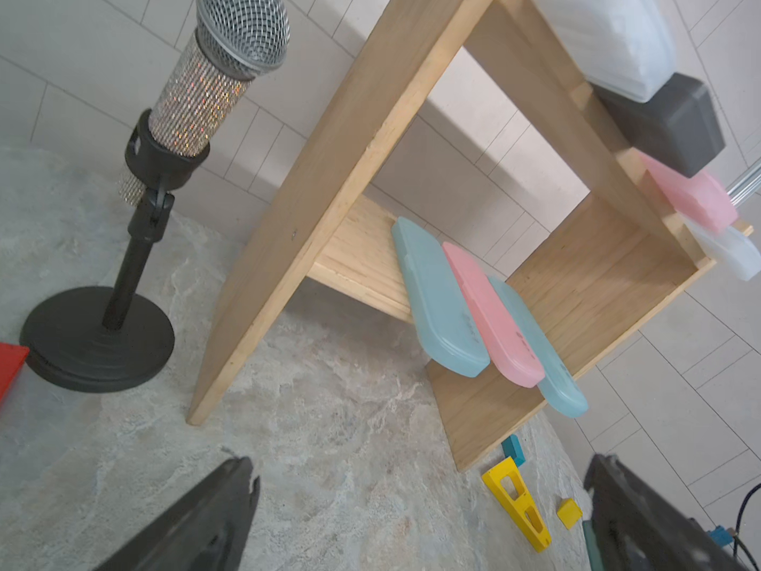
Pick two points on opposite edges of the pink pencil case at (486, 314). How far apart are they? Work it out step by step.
Actual span: about 19.5 cm
Edge pixels: (443, 244), (531, 386)
Span in the image = sqrt((531 - 443)^2 + (386 - 244)^2) = 167 px
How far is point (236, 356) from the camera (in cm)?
30.3
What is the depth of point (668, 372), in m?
0.783
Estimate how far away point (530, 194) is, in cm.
69.0
